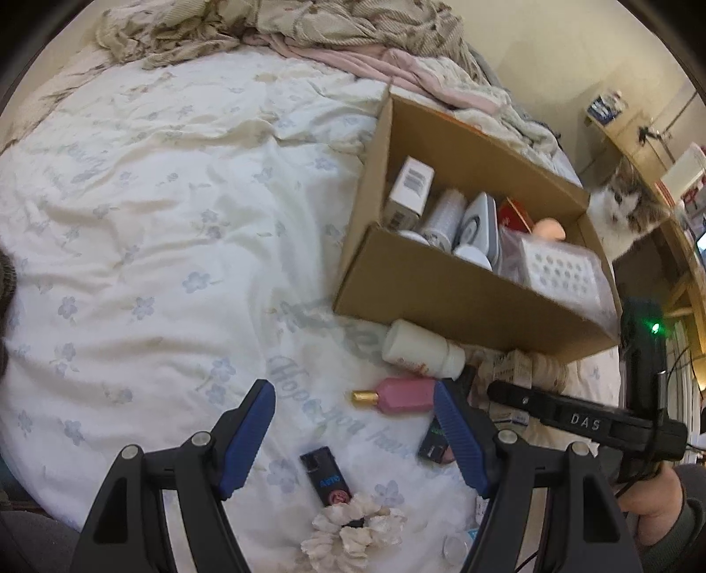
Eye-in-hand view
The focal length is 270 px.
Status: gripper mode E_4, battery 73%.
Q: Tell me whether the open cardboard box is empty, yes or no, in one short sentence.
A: No, the open cardboard box has several items in it.
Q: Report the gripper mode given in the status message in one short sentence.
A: The gripper mode is E_4.
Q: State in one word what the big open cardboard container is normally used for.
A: Storage
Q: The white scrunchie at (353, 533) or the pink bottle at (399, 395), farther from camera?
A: the pink bottle
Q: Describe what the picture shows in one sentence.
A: A gripper is held over a bed with a flowered sheet, where an open cardboard box full of small items sits beside a white bottle, a pink bottle and a cream ruffled piece of fabric.
